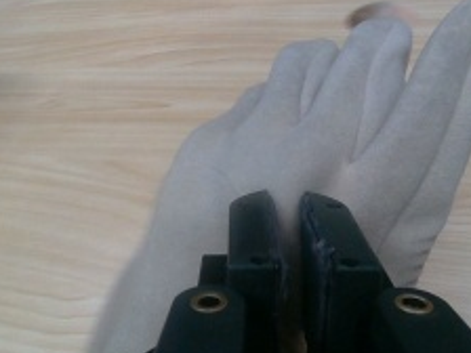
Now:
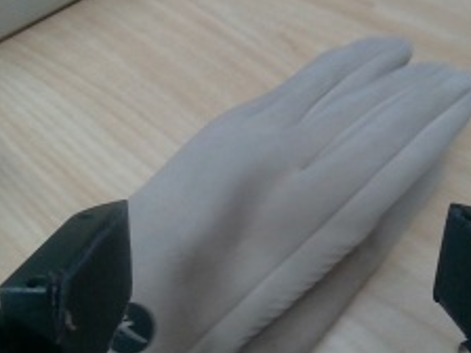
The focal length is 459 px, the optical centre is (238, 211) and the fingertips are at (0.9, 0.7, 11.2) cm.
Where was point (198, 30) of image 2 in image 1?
[33, 188]
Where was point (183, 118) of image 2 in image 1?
[59, 274]
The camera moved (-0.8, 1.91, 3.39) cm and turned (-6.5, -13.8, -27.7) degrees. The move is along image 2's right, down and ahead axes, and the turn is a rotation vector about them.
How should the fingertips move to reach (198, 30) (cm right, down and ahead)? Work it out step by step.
Match in image 1: (33, 188)
Lens distortion: small
Without the rotation = (33, 188) rotated by (6.5, 13.8, 27.7) degrees = (192, 77)
Parallax in y = 77 - 30 = 47 px
Pixels from centre = 77 - 211 = -134 px
Depth = (focal length * move down - pixels from centre * move ahead) / parallax = (459 * 1.91 - (-134) * 3.39) / 47 = (876.69 - (-454.26)) / 47 = 1330.95 / 47 = 28.3 cm
Right of the camera = (x - centre x) * depth / focal length = (198 - 238) * 28.3 / 459 = -2.5 cm
Down from the camera = (y - centre y) * depth / focal length = (30 - 211) * 28.3 / 459 = -11.2 cm
From the fingertips = (right, down, depth) - fingertips = (-2.5, -11.2, 28.3) - (0.9, 0.7, 11.2) = (-3.4, -11.9, 17.1) cm
Between the fingers? no
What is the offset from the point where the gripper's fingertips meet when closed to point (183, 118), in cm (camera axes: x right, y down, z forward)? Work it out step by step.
Match in image 1: (59, 274)
Lens distortion: small
Without the rotation = (59, 274) rotated by (6.5, 13.8, 27.7) degrees = (178, 162)
Parallax in y = 162 - 118 = 44 px
Pixels from centre = 162 - 211 = -49 px
Depth = (focal length * move down - pixels from centre * move ahead) / parallax = (459 * 1.91 - (-49) * 3.39) / 44 = (876.69 - (-166.11)) / 44 = 1042.8 / 44 = 23.7 cm
Right of the camera = (x - centre x) * depth / focal length = (183 - 238) * 23.7 / 459 = -2.8 cm
Down from the camera = (y - centre y) * depth / focal length = (118 - 211) * 23.7 / 459 = -4.8 cm
From the fingertips = (right, down, depth) - fingertips = (-2.8, -4.8, 23.7) - (0.9, 0.7, 11.2) = (-3.7, -5.5, 12.5) cm
Between the fingers? no
